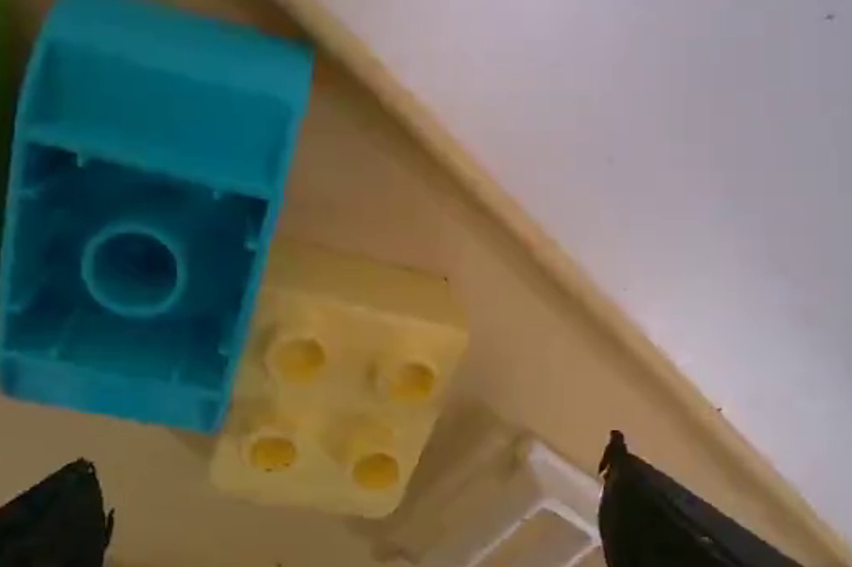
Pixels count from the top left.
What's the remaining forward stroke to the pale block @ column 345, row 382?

To be level with the pale block @ column 345, row 382, the gripper must still advance 0.8 centimetres.

